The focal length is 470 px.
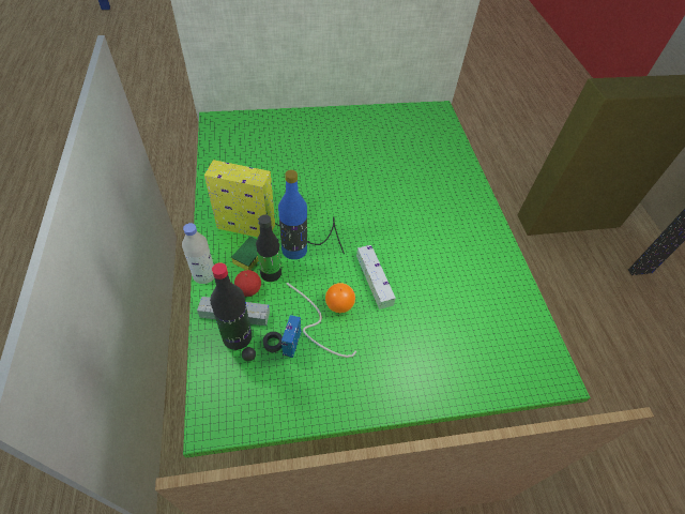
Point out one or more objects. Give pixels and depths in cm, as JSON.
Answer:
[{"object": "bottle", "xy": [268, 251], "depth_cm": 121.2}, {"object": "sponge", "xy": [246, 255], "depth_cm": 133.6}, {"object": "box", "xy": [376, 277], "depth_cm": 130.2}]

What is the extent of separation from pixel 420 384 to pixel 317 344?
27.6 centimetres

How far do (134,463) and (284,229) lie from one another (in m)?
0.86

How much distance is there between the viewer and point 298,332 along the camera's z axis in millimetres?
1181

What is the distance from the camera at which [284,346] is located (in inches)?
45.25

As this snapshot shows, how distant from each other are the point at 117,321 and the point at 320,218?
26.72 inches

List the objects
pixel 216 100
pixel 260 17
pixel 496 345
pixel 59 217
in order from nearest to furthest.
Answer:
pixel 59 217, pixel 496 345, pixel 260 17, pixel 216 100

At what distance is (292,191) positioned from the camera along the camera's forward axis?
3.882 feet

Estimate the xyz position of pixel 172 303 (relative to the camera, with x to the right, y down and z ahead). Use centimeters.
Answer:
(-75.5, 20.7, 210.0)

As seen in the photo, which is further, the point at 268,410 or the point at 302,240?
the point at 302,240

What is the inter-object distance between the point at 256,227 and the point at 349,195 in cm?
34.0

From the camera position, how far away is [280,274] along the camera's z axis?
4.376 feet

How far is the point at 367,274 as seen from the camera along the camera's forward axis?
1323 millimetres

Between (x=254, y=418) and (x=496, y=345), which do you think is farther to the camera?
(x=496, y=345)

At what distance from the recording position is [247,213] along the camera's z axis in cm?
133.9

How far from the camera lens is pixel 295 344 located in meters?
1.19

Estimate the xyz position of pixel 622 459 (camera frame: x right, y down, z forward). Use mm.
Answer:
(1066, 773, 1797)

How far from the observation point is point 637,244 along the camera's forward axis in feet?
8.07
